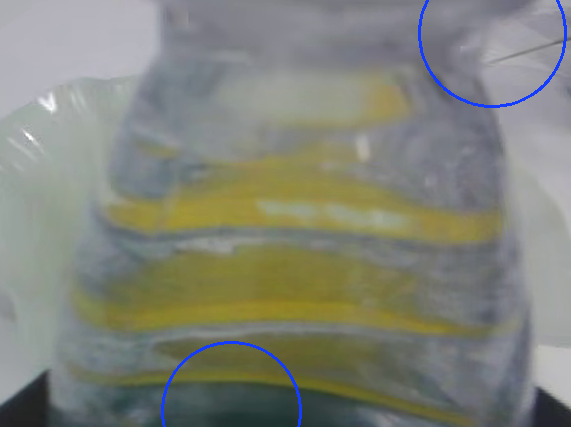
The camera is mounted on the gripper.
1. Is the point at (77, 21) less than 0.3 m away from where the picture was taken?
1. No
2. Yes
1. No
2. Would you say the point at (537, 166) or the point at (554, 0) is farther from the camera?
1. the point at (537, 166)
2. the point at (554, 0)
2. the point at (554, 0)
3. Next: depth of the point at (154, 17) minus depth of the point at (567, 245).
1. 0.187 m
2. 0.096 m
1. 0.187 m
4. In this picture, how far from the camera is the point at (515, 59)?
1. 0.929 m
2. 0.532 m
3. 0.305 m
2. 0.532 m
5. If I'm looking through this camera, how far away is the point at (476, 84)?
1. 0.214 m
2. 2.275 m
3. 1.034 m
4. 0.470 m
4. 0.470 m
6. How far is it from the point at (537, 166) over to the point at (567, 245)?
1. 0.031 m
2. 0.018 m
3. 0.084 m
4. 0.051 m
3. 0.084 m
